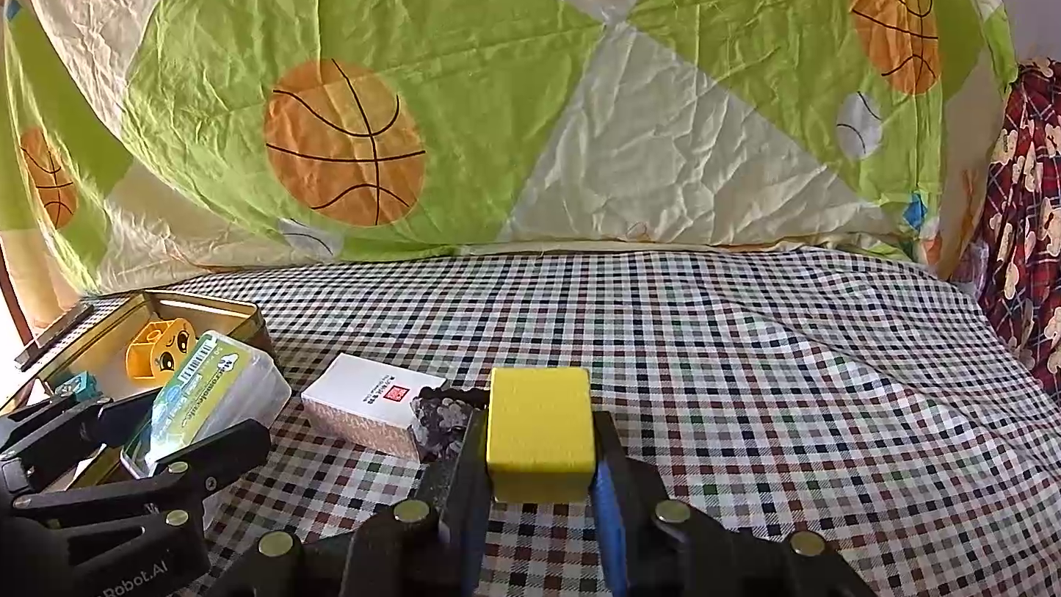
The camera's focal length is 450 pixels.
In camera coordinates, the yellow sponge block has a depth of 10 cm.
